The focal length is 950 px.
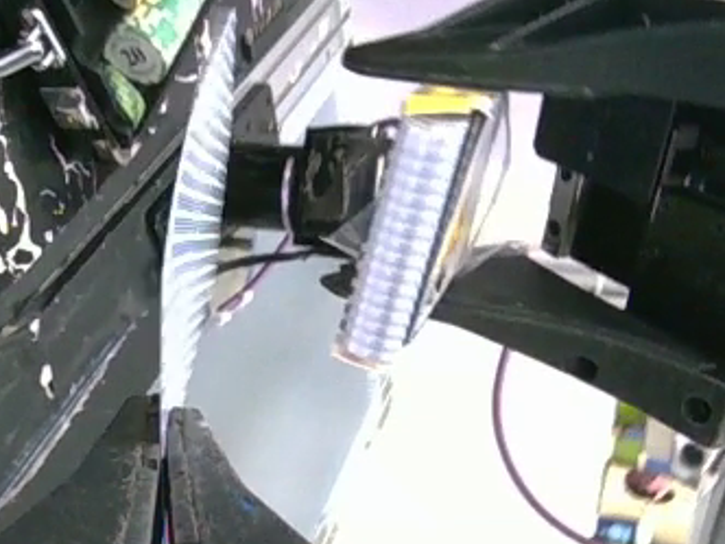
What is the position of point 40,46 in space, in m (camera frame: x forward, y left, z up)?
(0.425, 0.150, 0.106)

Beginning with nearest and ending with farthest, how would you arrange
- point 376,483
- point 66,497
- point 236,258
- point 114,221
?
1. point 66,497
2. point 114,221
3. point 236,258
4. point 376,483

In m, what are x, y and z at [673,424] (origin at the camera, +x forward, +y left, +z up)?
(0.285, -0.085, -0.043)

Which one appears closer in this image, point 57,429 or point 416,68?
point 416,68

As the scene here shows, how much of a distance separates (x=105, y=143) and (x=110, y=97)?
0.029 meters

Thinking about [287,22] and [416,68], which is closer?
[416,68]

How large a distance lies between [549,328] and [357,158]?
1.131ft

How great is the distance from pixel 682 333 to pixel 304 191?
370 mm

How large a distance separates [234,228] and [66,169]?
19.4 centimetres

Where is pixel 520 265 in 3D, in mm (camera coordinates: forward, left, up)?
(318, -48, 2)

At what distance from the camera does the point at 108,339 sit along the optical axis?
0.571m

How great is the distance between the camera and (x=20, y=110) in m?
0.463

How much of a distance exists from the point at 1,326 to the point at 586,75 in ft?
1.084

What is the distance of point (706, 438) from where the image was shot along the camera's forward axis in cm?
27.9

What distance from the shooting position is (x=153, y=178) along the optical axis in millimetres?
601

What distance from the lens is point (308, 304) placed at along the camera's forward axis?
0.903m

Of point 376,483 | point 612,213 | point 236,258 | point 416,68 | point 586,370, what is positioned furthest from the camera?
point 376,483

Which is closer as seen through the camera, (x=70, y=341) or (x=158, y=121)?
(x=70, y=341)

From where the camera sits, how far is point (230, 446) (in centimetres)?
76.8

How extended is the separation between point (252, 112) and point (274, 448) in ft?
1.047

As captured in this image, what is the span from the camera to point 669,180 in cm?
29.5

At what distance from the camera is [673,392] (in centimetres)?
28.2

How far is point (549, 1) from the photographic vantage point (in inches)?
11.86
